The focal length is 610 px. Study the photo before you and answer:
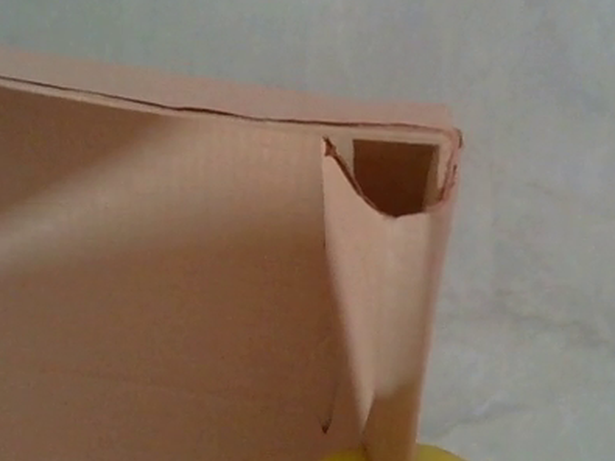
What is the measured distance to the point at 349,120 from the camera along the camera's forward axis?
0.18 meters

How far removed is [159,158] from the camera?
0.495ft

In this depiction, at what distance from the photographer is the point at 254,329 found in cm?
15.6

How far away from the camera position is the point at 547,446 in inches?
7.07

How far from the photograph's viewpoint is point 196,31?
0.603ft

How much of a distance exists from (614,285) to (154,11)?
163 mm

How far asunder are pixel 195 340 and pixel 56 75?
0.256 feet

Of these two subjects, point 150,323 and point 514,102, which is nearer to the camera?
point 150,323

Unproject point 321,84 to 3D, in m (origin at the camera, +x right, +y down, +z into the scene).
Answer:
(0.005, -0.043, 0.185)

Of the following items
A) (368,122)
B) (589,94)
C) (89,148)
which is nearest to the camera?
(89,148)

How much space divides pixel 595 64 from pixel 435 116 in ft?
0.20

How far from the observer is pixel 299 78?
7.29 inches

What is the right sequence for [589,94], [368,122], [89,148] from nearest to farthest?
[89,148] < [368,122] < [589,94]

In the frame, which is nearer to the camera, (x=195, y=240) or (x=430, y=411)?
(x=195, y=240)

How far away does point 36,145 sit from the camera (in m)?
0.15

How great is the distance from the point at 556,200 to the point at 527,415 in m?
0.07

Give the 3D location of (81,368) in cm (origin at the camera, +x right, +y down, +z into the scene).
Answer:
(-5.5, 3.4, 15.6)

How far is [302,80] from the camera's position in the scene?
185 millimetres

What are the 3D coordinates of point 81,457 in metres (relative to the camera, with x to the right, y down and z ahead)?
(-0.056, 0.057, 0.157)

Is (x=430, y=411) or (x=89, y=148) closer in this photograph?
(x=89, y=148)

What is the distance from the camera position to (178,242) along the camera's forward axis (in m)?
0.15

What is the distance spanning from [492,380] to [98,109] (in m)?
0.13
